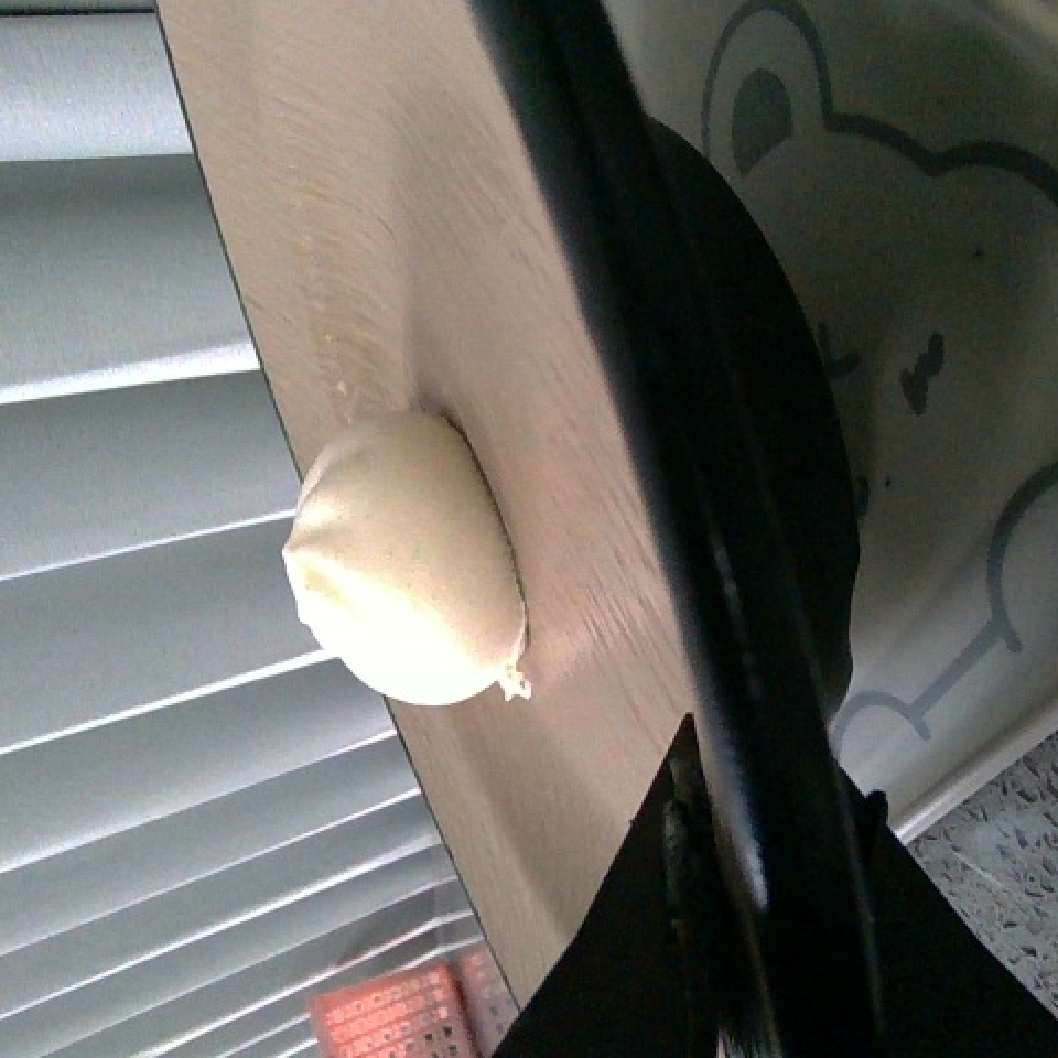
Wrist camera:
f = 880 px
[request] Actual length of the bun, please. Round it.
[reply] 6 centimeters
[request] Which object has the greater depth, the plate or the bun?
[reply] The bun
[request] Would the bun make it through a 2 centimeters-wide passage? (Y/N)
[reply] N
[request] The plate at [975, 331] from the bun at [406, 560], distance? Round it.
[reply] 11 centimeters
